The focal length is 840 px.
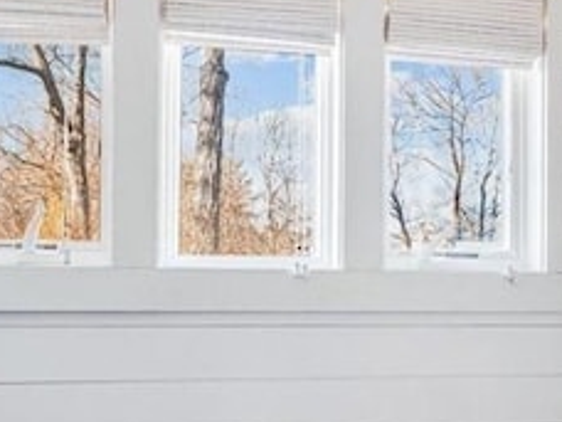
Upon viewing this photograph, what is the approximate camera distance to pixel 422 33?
1.94 metres

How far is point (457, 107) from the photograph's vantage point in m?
2.02

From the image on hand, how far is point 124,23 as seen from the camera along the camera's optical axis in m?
1.84

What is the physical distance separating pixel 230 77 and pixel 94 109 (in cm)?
31

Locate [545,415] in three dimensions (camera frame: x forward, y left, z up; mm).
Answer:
(1857, -616, -474)

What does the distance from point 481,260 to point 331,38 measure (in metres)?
0.62

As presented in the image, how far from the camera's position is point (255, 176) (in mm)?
1943

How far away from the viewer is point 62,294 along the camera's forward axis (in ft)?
5.74

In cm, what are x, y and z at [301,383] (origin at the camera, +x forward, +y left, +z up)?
(180, -5, -38)

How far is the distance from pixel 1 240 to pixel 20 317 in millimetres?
197

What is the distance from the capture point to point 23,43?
74.0 inches

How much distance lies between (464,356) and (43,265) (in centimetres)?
93

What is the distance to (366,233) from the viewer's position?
1.85 meters

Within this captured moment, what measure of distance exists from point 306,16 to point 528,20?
0.53m

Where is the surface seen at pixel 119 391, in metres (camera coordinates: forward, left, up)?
(1.76, 0.33, -0.38)

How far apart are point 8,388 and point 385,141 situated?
961 mm

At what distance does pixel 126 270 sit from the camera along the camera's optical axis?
177 centimetres

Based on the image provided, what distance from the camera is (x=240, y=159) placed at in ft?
6.39
